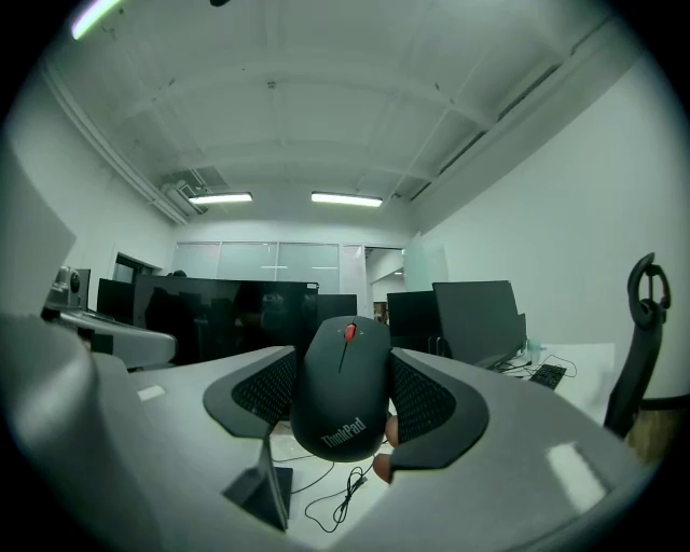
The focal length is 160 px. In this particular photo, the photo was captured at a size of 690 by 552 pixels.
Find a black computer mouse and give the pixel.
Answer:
[343, 387]

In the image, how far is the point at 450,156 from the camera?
221.3 cm

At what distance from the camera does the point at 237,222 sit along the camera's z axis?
2813 mm

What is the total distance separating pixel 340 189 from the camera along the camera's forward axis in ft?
10.62

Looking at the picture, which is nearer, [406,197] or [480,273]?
[480,273]

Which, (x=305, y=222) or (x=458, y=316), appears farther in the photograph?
(x=305, y=222)

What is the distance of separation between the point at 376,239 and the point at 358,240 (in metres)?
0.39

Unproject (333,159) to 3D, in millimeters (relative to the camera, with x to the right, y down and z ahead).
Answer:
(-189, -1778, 2271)

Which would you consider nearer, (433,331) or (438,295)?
(438,295)

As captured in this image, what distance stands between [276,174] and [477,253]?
3648 mm

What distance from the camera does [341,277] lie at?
9.768 ft

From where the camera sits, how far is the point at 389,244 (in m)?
3.28

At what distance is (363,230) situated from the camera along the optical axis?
3247 millimetres

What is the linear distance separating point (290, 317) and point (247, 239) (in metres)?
3.06

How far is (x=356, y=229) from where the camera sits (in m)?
3.22

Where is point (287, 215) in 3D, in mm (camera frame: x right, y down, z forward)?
(-1151, -1114, 3018)

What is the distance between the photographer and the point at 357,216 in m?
3.29

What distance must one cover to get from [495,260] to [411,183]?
2312 millimetres
